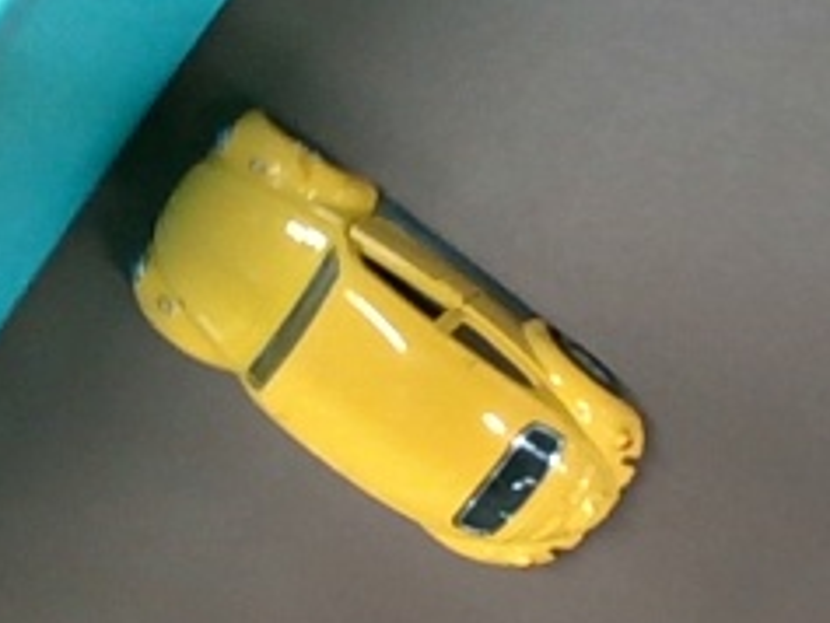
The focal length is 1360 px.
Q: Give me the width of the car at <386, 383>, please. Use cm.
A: 4.9
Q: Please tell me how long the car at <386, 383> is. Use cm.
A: 10.6
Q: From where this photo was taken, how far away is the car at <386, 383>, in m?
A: 0.257
